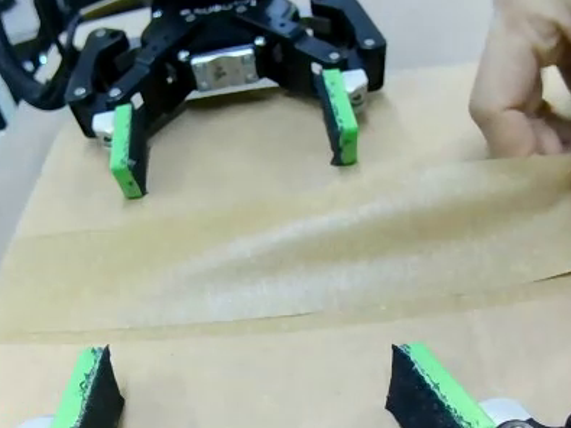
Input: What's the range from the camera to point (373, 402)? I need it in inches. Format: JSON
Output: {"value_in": 5.0}
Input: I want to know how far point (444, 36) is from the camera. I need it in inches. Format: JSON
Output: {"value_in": 20.4}
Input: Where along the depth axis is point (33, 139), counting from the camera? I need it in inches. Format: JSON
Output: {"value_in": 18.6}
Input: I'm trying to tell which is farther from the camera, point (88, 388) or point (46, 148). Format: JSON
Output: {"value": "point (46, 148)"}
